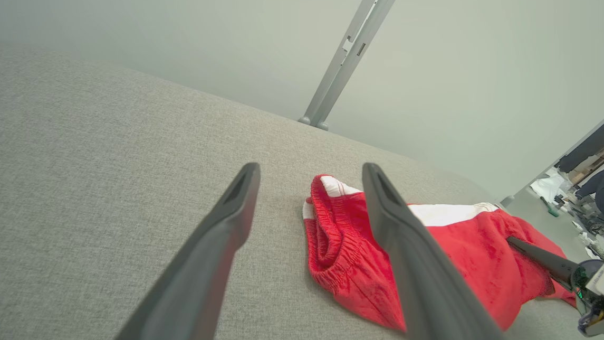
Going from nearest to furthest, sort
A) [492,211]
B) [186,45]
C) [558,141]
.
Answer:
[492,211] → [186,45] → [558,141]

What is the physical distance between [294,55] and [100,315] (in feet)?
2.11

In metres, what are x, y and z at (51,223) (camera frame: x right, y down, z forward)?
(-0.186, 0.040, 0.184)

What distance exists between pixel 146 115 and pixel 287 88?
469 mm

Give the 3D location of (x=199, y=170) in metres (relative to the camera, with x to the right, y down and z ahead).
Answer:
(-0.110, 0.000, 0.275)

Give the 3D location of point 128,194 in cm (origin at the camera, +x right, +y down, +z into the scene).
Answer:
(-15.3, 2.1, 22.4)

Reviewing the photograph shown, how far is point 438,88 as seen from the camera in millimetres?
767

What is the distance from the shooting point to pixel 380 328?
0.784 ft

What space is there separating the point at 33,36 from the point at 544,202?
3208 mm

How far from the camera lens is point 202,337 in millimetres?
60

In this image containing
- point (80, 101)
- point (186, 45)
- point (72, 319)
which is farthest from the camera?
point (186, 45)

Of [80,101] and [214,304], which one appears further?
[80,101]

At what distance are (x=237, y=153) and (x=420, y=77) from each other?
652 millimetres

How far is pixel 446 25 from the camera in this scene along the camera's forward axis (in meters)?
0.65

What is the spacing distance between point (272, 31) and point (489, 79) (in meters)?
0.67

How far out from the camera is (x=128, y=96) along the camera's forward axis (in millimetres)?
320

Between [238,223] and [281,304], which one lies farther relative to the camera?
[281,304]

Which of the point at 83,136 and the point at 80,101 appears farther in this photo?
the point at 80,101

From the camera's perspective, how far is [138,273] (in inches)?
7.37

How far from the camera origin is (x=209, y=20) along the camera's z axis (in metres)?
0.58

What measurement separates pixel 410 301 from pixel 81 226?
23.2cm

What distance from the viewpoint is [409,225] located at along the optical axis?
0.253ft

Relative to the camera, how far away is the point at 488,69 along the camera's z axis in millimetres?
739
